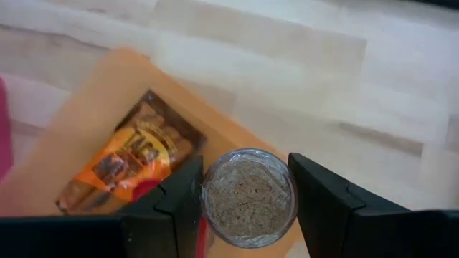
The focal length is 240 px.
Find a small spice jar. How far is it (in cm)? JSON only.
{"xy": [249, 199], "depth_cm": 8.4}
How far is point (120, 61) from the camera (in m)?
0.25
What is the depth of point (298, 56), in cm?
23.8
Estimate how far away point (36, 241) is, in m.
0.04
